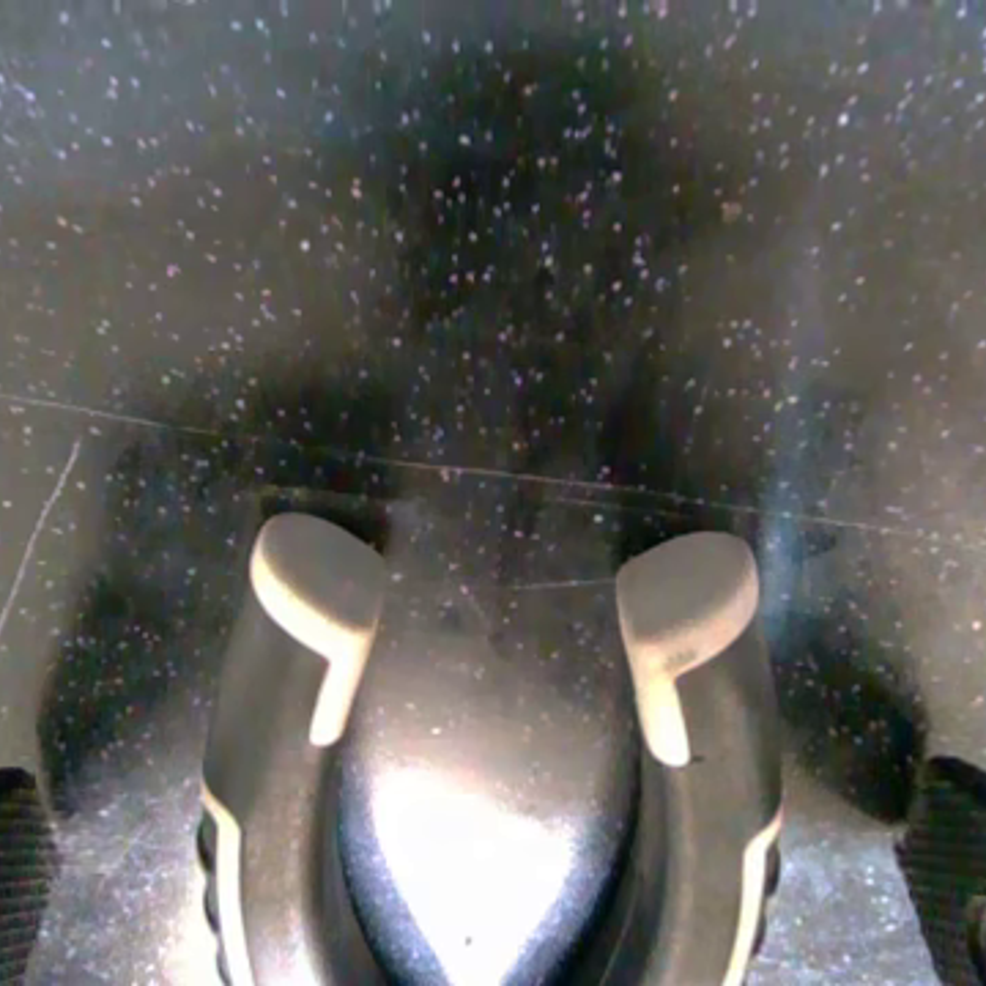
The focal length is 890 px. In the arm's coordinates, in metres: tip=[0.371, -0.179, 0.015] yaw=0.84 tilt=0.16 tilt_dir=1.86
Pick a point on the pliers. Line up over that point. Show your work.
Pliers: at (283, 740)
Going straight down, the gripper lands at: (456, 818)
Offset right in the image: about -0.014 m
Offset up in the image: about 0.021 m
Image right, in the arm's axes = (cos(yaw), sin(yaw)) = (cos(0.84), sin(0.84)) = (0.667, 0.745)
Image up, in the arm's axes = (-sin(yaw), cos(yaw)) = (-0.745, 0.667)
Move = offset right * image right + offset up * image up = -0.014 * (0.667, 0.745) + 0.021 * (-0.745, 0.667) = (-0.025, 0.004) m
Goal = tip + move = (0.371, -0.179) + (-0.025, 0.004) = (0.346, -0.175) m
Distance to move = sqrt((-0.025)^2 + 0.004^2) = 0.025 m
Lined up before moving (within 0.02 m)? 0.025 >= 0.02, so no
